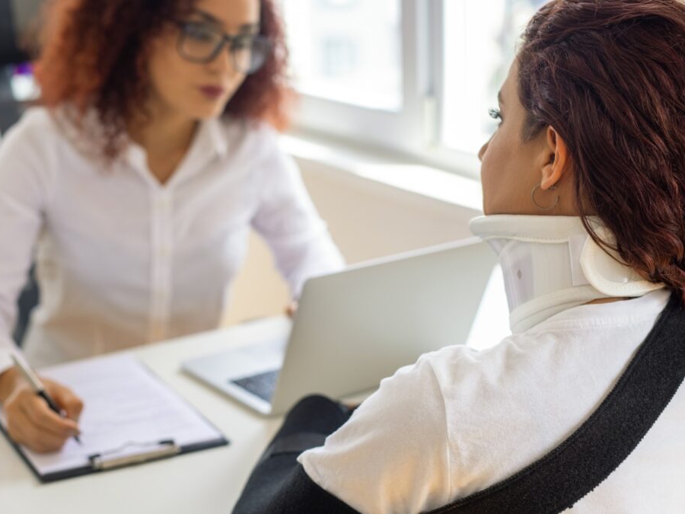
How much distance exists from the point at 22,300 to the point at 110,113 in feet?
1.77

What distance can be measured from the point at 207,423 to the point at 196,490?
7.3 inches

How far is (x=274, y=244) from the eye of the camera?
2.12 meters

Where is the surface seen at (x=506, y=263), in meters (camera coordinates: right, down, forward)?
(0.18, 0.01, 1.02)

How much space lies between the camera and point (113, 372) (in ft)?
5.10

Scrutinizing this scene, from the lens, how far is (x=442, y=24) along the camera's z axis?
2333 mm

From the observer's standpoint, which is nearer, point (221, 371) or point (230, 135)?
point (221, 371)

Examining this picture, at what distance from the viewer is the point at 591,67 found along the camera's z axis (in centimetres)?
87

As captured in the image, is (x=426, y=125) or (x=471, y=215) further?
(x=426, y=125)

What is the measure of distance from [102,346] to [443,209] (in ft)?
2.67

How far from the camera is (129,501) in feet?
3.92

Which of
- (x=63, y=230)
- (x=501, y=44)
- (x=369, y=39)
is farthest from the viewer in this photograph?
(x=369, y=39)

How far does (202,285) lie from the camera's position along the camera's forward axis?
6.65 feet

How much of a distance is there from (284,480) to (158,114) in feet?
3.66

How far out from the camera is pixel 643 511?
0.82 meters

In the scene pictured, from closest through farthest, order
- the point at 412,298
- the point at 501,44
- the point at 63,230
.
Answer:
the point at 412,298, the point at 63,230, the point at 501,44

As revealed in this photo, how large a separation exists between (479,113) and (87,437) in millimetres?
1436

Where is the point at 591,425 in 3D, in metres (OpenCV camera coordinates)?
(0.22, 0.15, 0.82)

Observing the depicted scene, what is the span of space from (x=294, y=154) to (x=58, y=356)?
103 centimetres

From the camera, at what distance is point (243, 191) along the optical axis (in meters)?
2.03

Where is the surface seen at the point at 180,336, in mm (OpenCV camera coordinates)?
(-356, 175, 2052)

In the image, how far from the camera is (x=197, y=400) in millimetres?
1470
